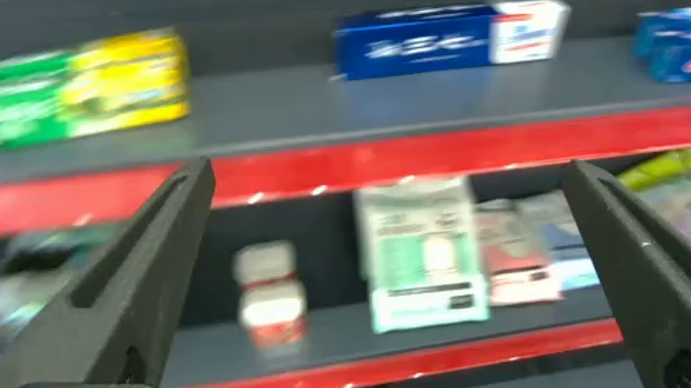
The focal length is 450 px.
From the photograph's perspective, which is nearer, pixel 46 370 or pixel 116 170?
pixel 46 370

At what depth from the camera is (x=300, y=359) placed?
0.686m

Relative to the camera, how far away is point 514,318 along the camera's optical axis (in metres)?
0.713

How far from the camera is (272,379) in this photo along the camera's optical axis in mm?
676

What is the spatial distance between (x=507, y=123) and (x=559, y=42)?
0.200 meters

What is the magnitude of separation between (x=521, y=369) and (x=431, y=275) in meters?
0.532

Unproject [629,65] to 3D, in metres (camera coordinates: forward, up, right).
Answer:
(0.464, 0.134, 0.295)

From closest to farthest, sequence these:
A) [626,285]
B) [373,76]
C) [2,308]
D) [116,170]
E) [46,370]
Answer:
1. [46,370]
2. [626,285]
3. [116,170]
4. [373,76]
5. [2,308]

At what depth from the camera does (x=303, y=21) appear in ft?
1.880

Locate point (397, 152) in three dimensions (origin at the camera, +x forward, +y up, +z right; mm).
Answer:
(385, 35, 44)

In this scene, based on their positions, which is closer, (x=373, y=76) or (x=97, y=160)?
(x=97, y=160)

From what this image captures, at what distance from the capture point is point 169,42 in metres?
0.446

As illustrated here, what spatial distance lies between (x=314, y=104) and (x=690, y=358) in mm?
373

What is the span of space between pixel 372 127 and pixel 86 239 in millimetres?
491

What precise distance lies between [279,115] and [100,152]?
6.05 inches

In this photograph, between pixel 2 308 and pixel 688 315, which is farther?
pixel 2 308

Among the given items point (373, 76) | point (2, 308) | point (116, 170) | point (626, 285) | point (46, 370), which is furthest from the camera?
point (2, 308)

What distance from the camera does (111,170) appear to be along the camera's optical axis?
37.4 centimetres

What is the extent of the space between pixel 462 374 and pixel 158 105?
889mm

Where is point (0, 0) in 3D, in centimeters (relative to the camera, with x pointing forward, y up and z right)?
(55.8, 23.3, -41.5)

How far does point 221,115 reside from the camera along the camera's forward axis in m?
0.420

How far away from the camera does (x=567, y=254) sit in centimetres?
74.5

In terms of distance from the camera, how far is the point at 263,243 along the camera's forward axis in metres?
0.783
